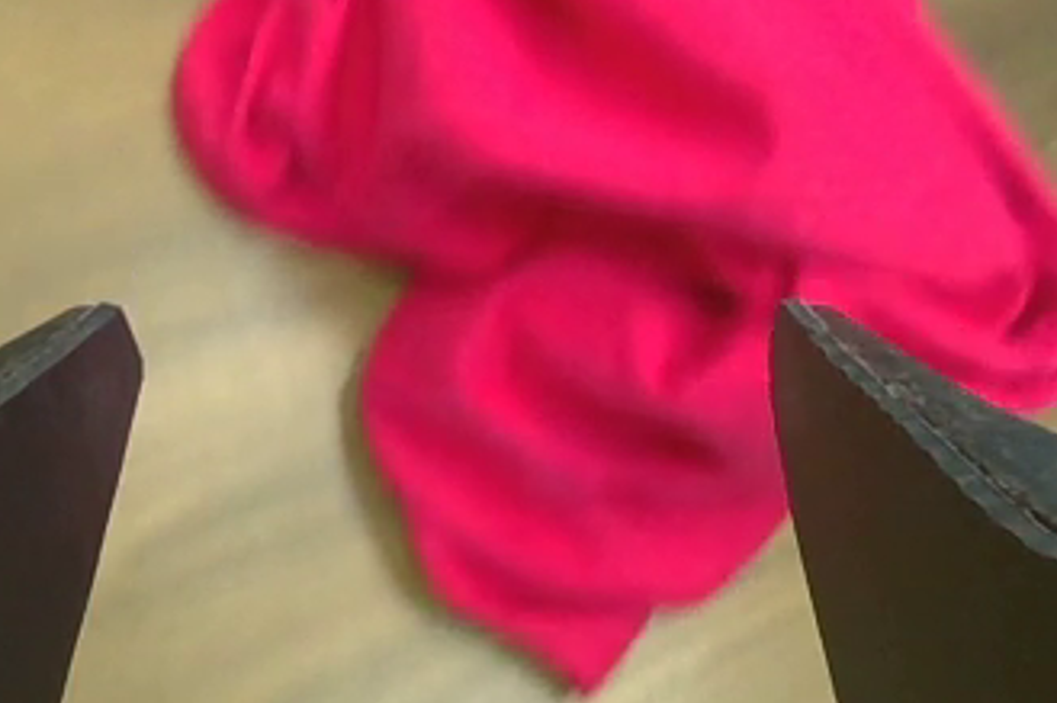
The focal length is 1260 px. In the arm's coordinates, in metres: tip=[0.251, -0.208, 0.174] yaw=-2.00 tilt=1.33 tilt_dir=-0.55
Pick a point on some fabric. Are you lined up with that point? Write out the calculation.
Fabric: at (602, 72)
Spot straight below the gripper: (167, 532)
Error right in the image ≈ 0.074 m
Error up in the image ≈ 0.096 m
Image right, in the arm's axes = (cos(yaw), sin(yaw)) = (cos(-2.00), sin(-2.00)) = (-0.416, -0.909)
Image up, in the arm's axes = (-sin(yaw), cos(yaw)) = (0.909, -0.416)
Move = error right × image right + error up × image up = 0.074 × (-0.416, -0.909) + 0.096 × (0.909, -0.416) = (0.056, -0.107) m
Goal = tip + move = (0.251, -0.208) + (0.056, -0.107) = (0.307, -0.315) m
Length of the move = √(0.056² + (-0.107)²) = 0.121 m
Lined up (within 0.02 m)? 0.121 ≥ 0.02, so no
